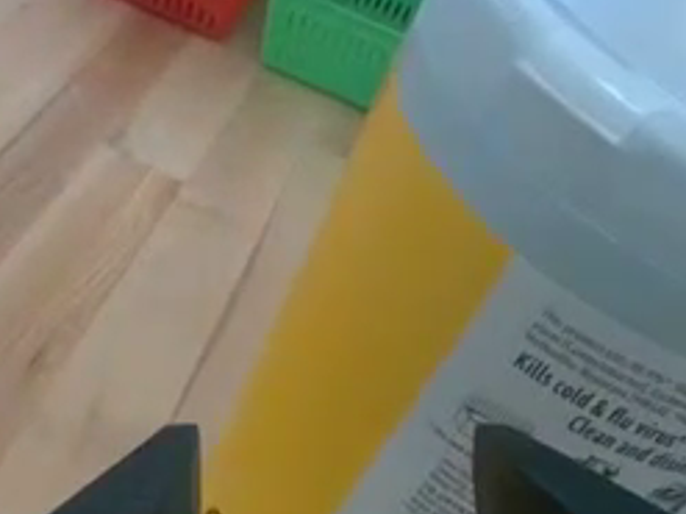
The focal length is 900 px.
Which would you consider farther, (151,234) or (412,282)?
(151,234)

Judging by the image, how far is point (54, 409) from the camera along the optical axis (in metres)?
0.308

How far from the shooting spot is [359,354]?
0.174 m

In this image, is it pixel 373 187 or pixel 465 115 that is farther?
pixel 373 187

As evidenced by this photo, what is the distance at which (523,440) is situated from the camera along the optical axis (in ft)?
0.336

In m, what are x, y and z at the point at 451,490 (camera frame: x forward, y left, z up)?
(0.167, -0.020, -0.043)

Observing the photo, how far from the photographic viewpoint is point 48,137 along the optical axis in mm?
418

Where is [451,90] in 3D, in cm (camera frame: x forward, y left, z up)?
(14.7, -1.7, 2.6)

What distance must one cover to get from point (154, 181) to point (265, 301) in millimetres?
85

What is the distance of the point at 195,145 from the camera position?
1.509 ft

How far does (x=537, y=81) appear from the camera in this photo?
0.441ft

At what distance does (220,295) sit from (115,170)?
0.286ft

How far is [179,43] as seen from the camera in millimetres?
531

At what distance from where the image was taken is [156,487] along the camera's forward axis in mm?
82

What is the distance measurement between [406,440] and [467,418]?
0.049 feet

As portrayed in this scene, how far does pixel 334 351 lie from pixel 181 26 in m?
0.407

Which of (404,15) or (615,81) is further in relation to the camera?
(404,15)
